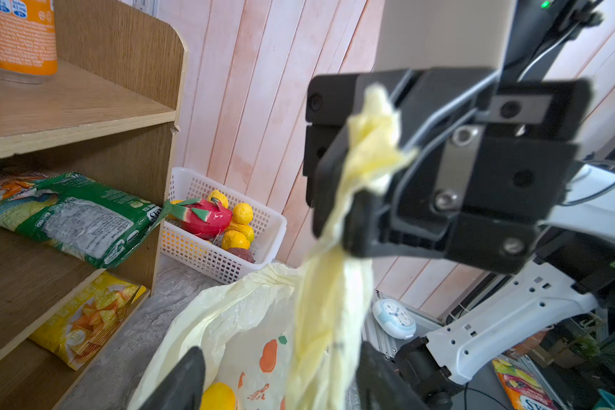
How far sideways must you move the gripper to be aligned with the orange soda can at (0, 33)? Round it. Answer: Left by 20 cm.
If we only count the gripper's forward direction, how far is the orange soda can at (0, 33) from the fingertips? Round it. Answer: Around 15 cm.
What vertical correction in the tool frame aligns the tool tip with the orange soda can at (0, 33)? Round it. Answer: Up by 12 cm.
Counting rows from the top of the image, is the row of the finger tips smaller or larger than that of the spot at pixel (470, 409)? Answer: Smaller.
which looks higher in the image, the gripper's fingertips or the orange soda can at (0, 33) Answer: The orange soda can at (0, 33).
